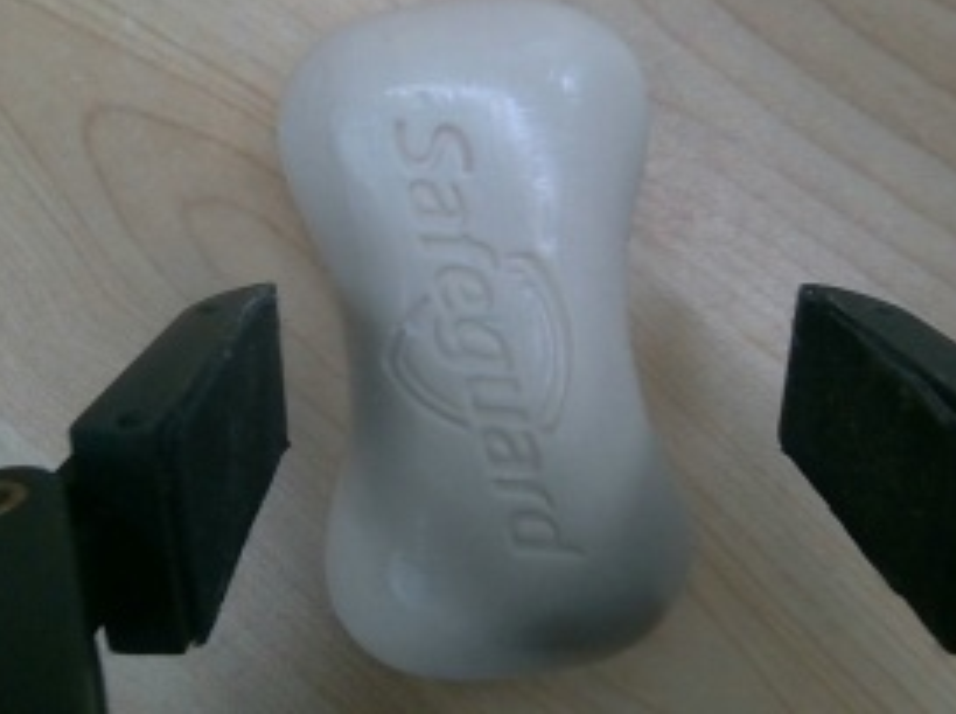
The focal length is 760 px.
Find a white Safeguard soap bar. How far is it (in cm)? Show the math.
Location: (463, 110)
Edges: (451, 6), (524, 671)
Apparent size = √((524 - 451)² + (671 - 6)²) = 669 px
Actual size ≈ 8.7 cm
Depth = focal length · actual size / apparent size = 760 · 8.7 / 669 = 9.9 cm
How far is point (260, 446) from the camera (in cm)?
8.8
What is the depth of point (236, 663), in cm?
12.6
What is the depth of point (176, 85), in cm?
12.4
